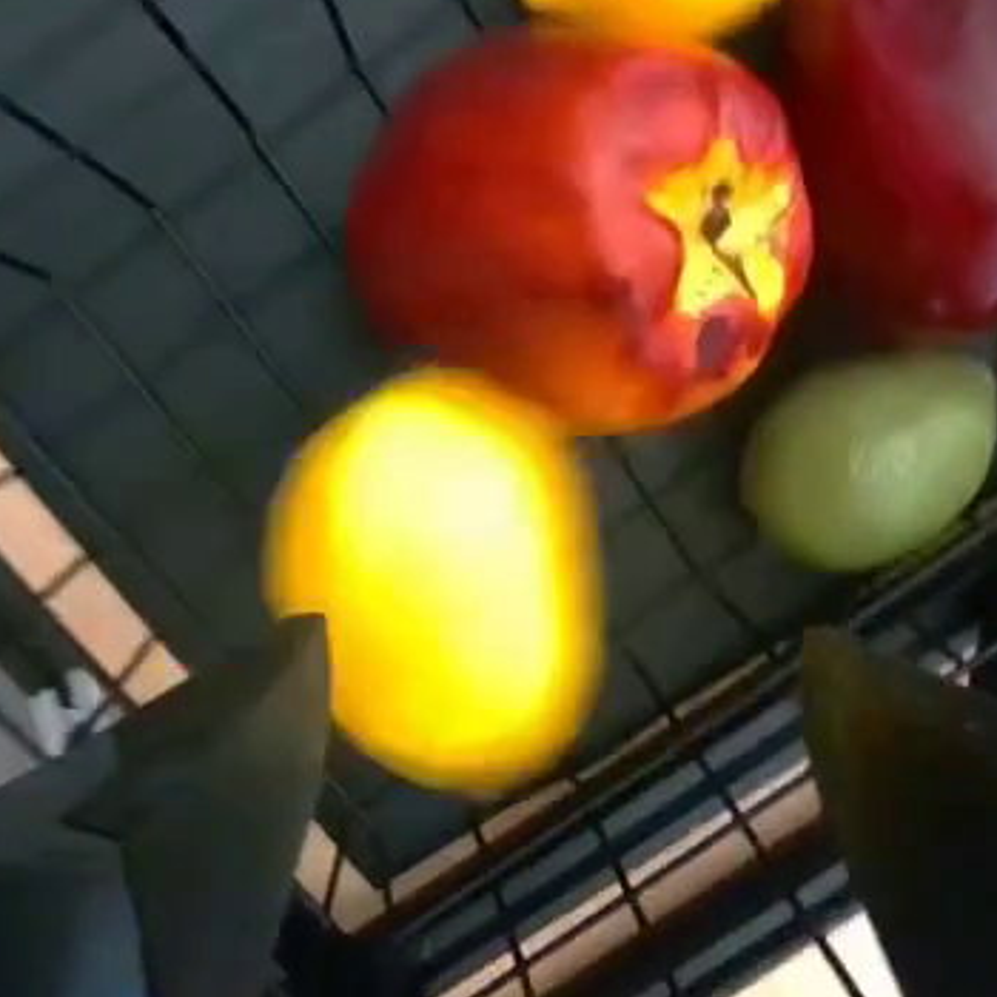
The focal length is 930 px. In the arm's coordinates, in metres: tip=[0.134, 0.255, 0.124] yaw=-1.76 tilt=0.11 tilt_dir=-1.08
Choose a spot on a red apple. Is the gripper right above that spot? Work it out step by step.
Red apple: pixel (576, 223)
Going straight down, the gripper lands at: (533, 542)
Offset right in the picture ≈ 0.006 m
Offset up in the picture ≈ 0.049 m
Picture right, in the arm's axes = (cos(yaw), sin(yaw)) = (cos(-1.76), sin(-1.76)) = (-0.188, -0.982)
Picture up, in the arm's axes = (-sin(yaw), cos(yaw)) = (0.982, -0.188)
Move = offset right · picture right + offset up · picture up = 0.006 · (-0.188, -0.982) + 0.049 · (0.982, -0.188) = (0.047, -0.015) m
Goal = tip + move = (0.134, 0.255) + (0.047, -0.015) = (0.181, 0.240) m
Distance to move = √(0.047² + (-0.015)²) = 0.049 m
Lined up (within 0.02 m)? 0.049 ≥ 0.02, so no
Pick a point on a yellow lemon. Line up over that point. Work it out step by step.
Yellow lemon: pixel (437, 576)
Going straight down, the gripper lands at: (533, 542)
Offset right in the picture ≈ -0.016 m
Offset up in the picture ≈ -0.003 m
Picture right, in the arm's axes = (cos(yaw), sin(yaw)) = (cos(-1.76), sin(-1.76)) = (-0.188, -0.982)
Picture up, in the arm's axes = (-sin(yaw), cos(yaw)) = (0.982, -0.188)
Move = offset right · picture right + offset up · picture up = -0.016 · (-0.188, -0.982) + (-0.003) · (0.982, -0.188) = (0.000, 0.016) m
Goal = tip + move = (0.134, 0.255) + (0.000, 0.016) = (0.134, 0.271) m
Distance to move = √(0.000² + 0.016²) = 0.016 m
Lined up before moving (within 0.02 m)? 0.016 < 0.02, so yes
